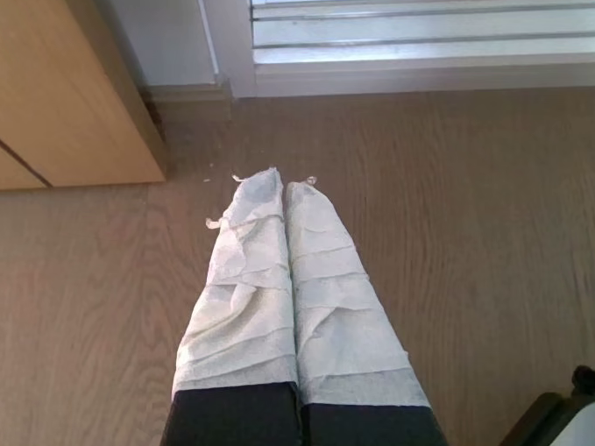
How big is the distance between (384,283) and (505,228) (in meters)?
0.173

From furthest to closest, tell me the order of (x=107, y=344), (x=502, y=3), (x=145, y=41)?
(x=502, y=3)
(x=107, y=344)
(x=145, y=41)

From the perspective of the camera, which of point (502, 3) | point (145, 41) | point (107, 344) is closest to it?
point (145, 41)

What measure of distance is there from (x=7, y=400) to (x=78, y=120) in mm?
381

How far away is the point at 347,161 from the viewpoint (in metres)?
0.787

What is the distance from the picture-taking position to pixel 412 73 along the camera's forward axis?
0.786m

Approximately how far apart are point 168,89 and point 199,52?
8.6 cm

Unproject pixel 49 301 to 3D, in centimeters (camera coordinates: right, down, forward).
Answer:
(-32.7, 10.5, 71.8)

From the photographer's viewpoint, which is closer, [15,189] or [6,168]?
[6,168]

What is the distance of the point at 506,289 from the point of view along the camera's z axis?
2.453 feet

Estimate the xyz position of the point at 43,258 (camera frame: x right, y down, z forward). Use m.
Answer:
(-0.343, 0.049, 0.733)

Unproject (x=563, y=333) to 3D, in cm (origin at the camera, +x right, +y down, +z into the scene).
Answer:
(31.8, 13.4, 73.5)

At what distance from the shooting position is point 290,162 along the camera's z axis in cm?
78.2

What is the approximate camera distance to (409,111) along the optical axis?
2.665ft

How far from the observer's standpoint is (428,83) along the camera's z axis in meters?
0.807

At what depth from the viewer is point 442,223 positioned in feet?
2.523

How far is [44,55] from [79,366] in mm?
413

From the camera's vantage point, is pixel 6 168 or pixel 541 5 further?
pixel 541 5

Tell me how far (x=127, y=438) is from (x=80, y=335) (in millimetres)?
143

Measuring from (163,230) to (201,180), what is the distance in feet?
0.279

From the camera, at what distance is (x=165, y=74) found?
70.9cm

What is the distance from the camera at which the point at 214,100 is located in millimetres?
756

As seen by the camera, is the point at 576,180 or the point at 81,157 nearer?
the point at 81,157
